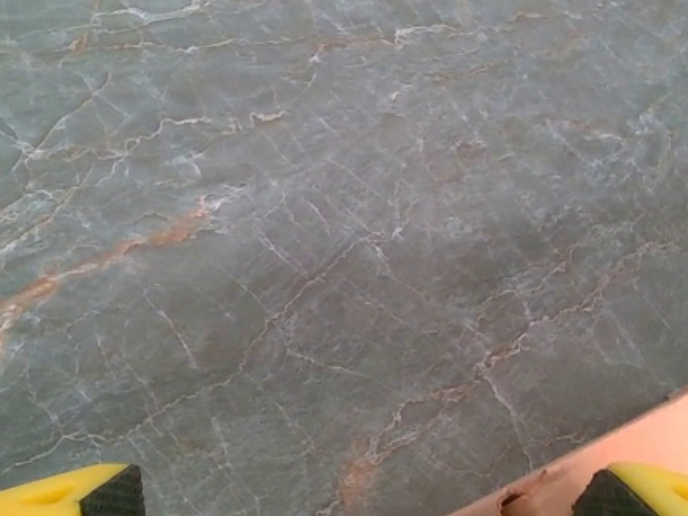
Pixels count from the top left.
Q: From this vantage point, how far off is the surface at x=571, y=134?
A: approx. 0.30m
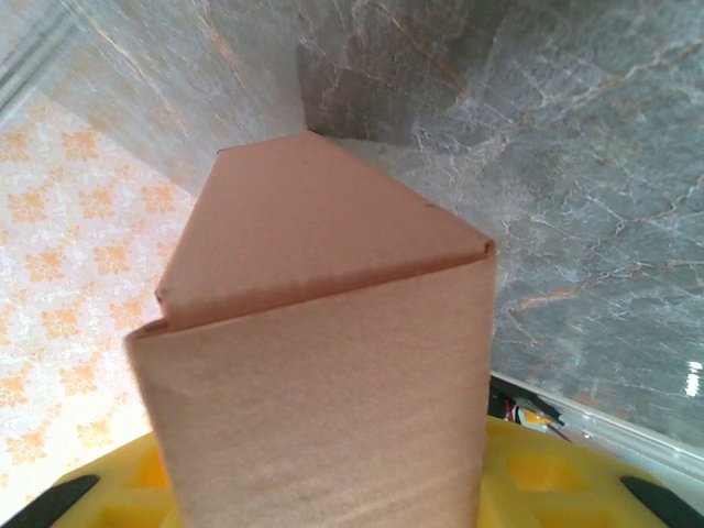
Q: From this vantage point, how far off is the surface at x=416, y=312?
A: approx. 0.05m
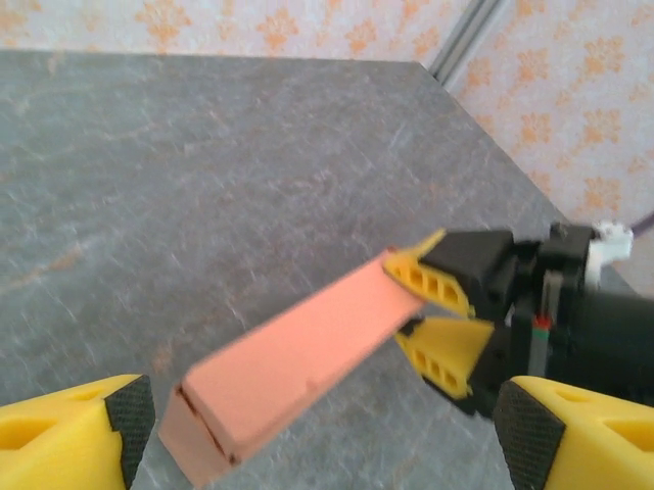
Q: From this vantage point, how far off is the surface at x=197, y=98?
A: approx. 0.43m
